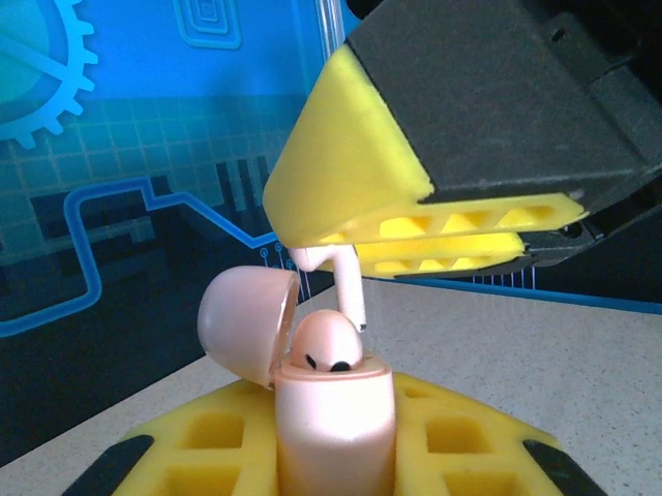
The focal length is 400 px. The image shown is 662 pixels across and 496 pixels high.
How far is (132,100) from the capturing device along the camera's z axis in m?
0.560

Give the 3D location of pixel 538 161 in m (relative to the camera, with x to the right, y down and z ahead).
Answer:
(0.033, -0.014, 0.064)

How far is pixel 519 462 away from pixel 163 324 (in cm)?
62.0

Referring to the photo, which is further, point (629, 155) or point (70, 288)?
point (70, 288)

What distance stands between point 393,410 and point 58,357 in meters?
0.574

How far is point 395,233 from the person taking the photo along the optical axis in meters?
0.084

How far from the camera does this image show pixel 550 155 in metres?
0.064

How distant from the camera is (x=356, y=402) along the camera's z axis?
0.058 m

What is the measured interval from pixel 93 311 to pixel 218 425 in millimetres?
553

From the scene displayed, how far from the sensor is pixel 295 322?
0.715 meters

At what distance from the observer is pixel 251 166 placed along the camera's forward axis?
0.715 meters

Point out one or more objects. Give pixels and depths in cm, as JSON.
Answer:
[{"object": "pale pink earbud", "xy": [349, 287], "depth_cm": 9.4}, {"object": "pink case", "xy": [333, 424], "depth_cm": 5.6}, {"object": "seated bud", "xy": [326, 349], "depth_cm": 6.4}, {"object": "lid", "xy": [243, 326], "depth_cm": 6.7}]

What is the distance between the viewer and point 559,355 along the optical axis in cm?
49.8

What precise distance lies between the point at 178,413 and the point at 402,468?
0.036m

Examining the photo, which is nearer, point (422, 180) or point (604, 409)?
point (422, 180)

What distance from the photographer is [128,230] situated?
56.1 cm

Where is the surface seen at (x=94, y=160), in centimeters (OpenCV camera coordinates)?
(-31.2, -11.4, 52.6)

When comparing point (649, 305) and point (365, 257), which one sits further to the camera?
point (649, 305)
